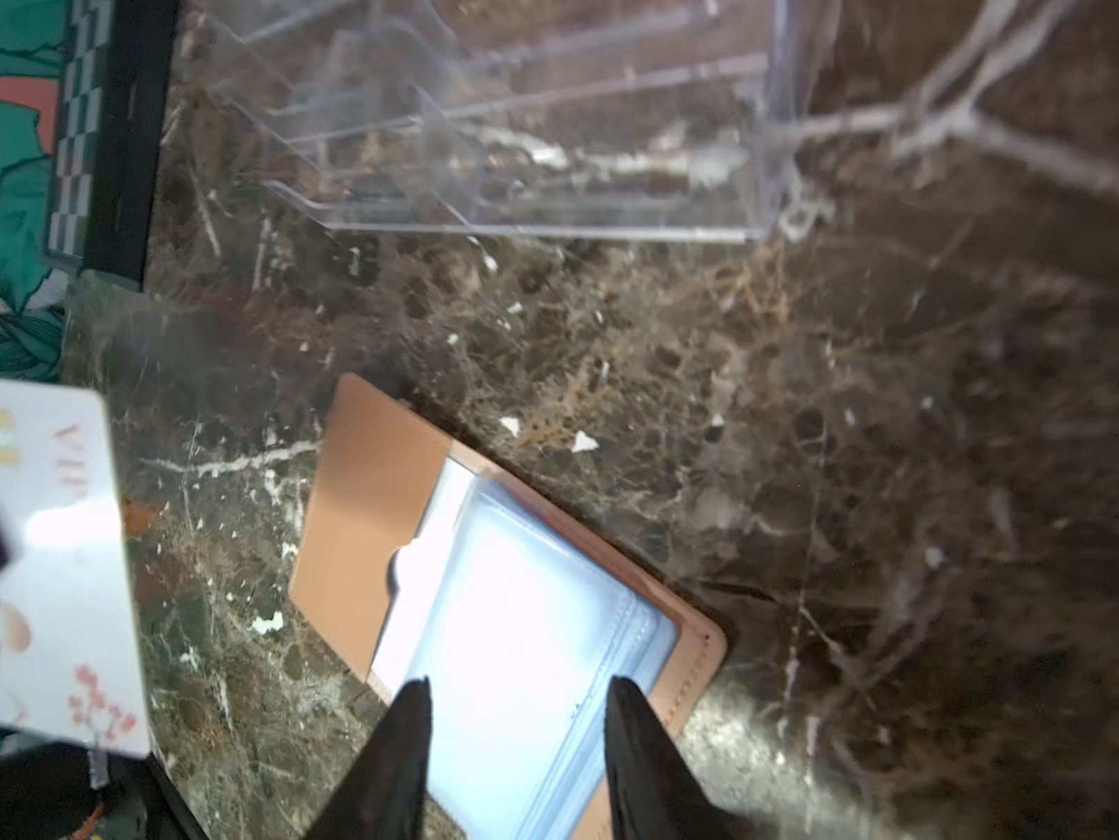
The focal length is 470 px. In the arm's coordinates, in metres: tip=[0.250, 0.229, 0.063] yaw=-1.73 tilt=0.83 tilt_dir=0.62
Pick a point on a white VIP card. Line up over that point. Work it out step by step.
White VIP card: at (9, 442)
Spot straight below the gripper: (606, 643)
Gap right in the picture ≈ -0.090 m
Gap up in the picture ≈ 0.049 m
Picture right, in the arm's axes = (cos(yaw), sin(yaw)) = (cos(-1.73), sin(-1.73)) = (-0.159, -0.987)
Picture up, in the arm's axes = (-sin(yaw), cos(yaw)) = (0.987, -0.159)
Move = gap right × picture right + gap up × picture up = -0.090 × (-0.159, -0.987) + 0.049 × (0.987, -0.159) = (0.063, 0.081) m
Goal = tip + move = (0.250, 0.229) + (0.063, 0.081) = (0.313, 0.310) m
Length of the move = √(0.063² + 0.081²) = 0.103 m
Lined up before moving (within 0.02 m)? 0.103 ≥ 0.02, so no
